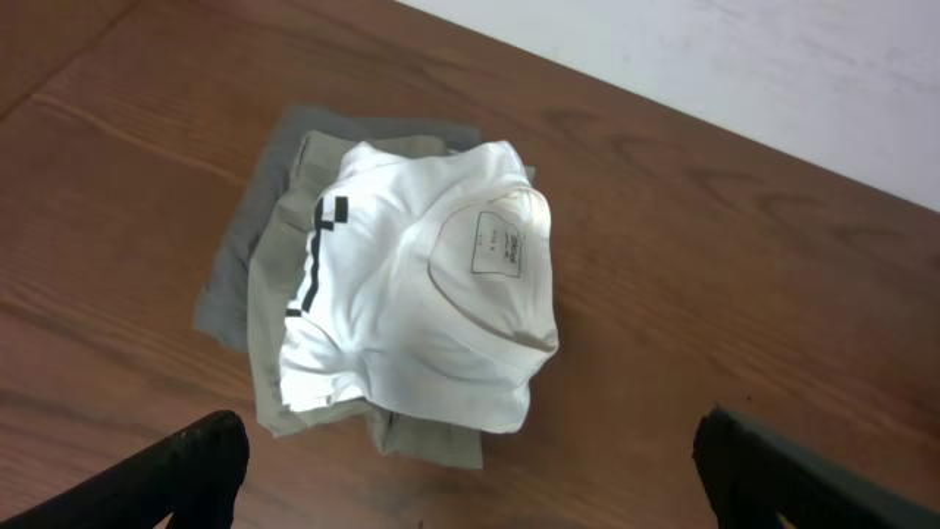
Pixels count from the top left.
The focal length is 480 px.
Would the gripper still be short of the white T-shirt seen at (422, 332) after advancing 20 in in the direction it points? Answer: nope
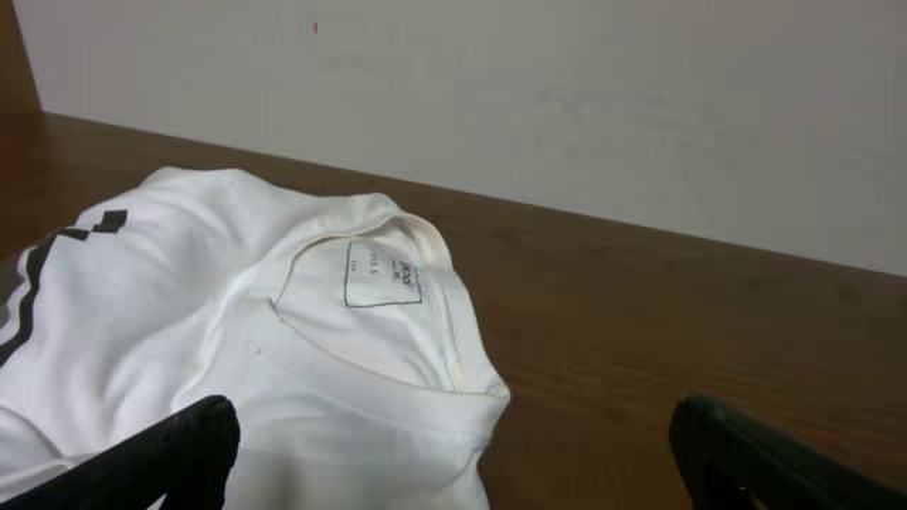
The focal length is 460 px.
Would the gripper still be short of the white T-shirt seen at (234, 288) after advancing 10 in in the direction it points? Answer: nope
